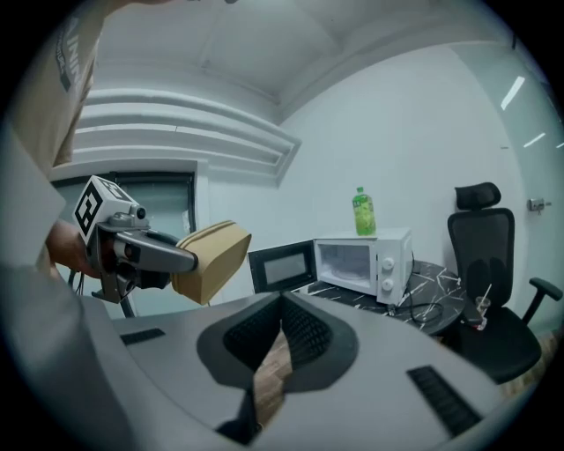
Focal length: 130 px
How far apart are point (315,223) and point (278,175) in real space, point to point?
Estimated: 85.6 cm.

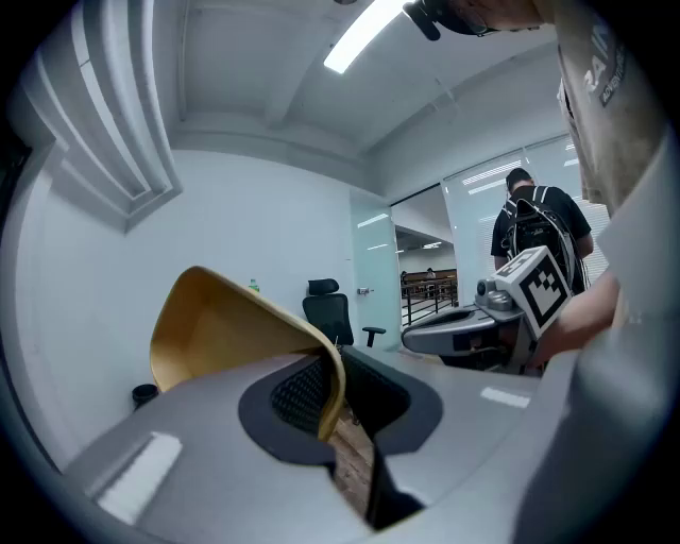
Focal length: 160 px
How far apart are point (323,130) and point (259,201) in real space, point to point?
Estimated: 175.2 cm.

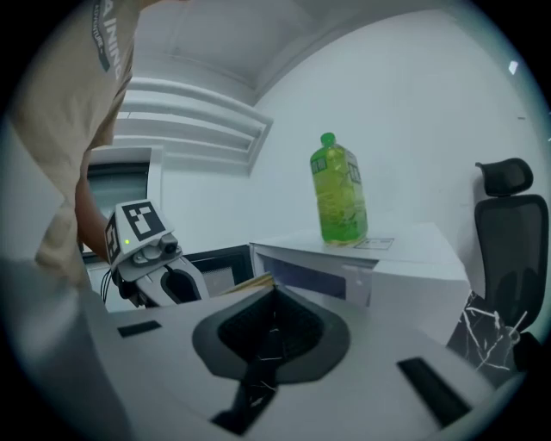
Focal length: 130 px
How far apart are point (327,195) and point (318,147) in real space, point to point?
Estimated: 79.1 cm.

